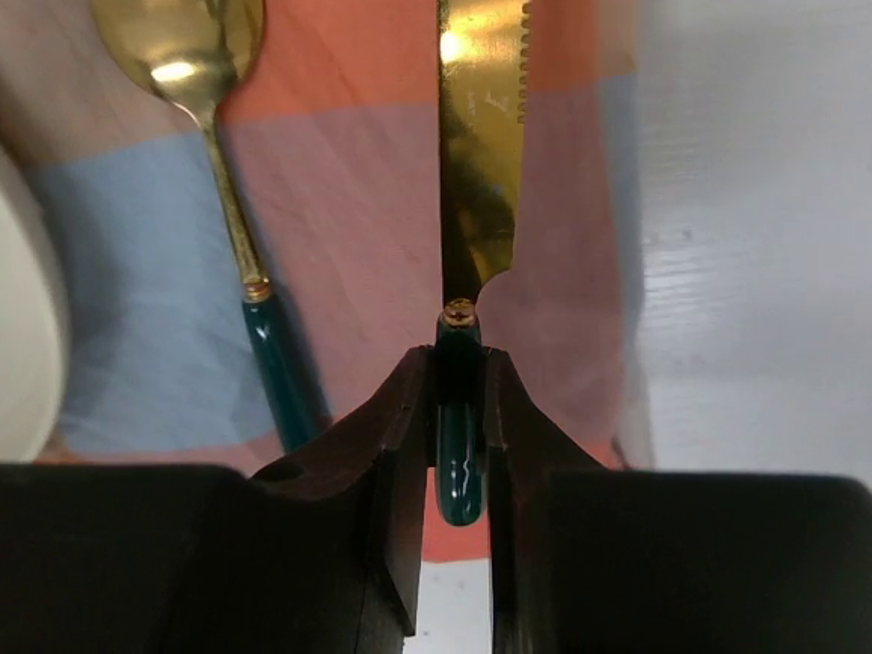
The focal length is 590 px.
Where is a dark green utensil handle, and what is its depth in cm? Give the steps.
Location: (282, 368)
Edge pixels: (261, 378), (304, 365)
Size in pixels = √((304 − 261)² + (378 − 365)²) = 45 px
True size ≈ 1.4 cm
Depth = focal length × true size ÷ size in pixels = 590 × 1.4 ÷ 45 = 18.4 cm
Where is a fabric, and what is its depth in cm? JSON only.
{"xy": [329, 127], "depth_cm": 15.4}
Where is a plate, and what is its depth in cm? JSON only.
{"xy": [24, 285], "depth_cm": 17.3}
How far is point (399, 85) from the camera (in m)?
0.149
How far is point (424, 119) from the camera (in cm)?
15.3
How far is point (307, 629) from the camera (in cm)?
5.3
